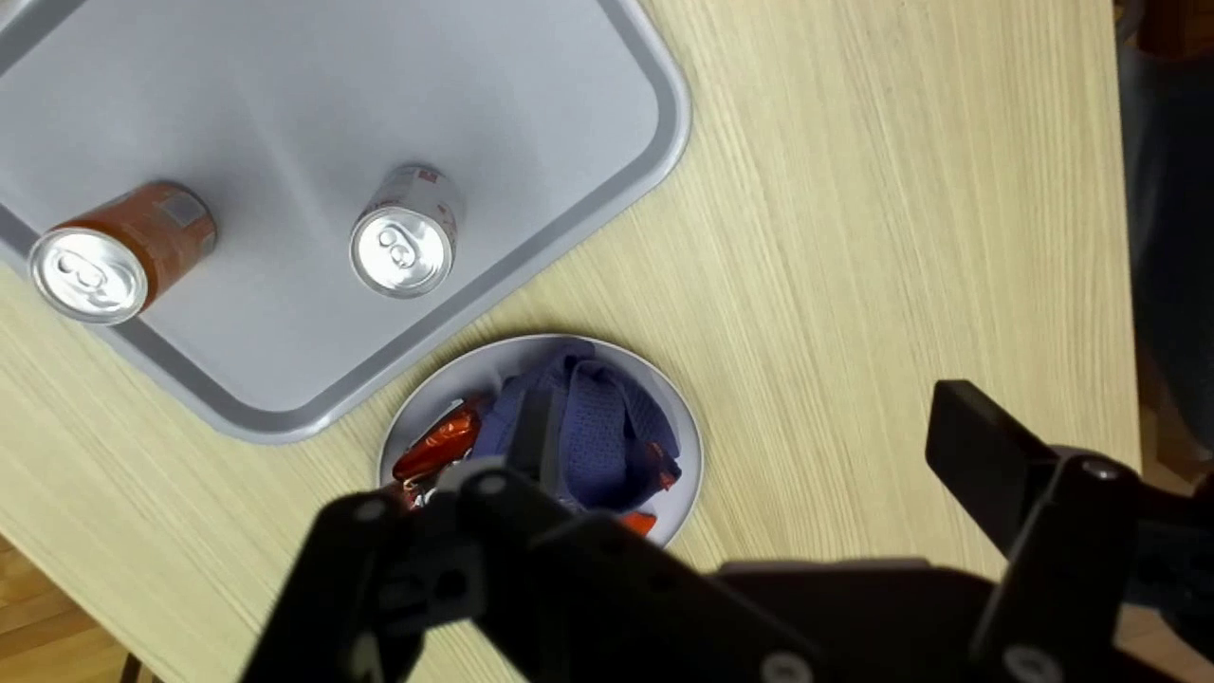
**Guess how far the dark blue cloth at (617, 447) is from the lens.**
49.3cm or so.

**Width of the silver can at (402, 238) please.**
5.1cm or so.

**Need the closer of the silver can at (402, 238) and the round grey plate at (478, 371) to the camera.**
The silver can.

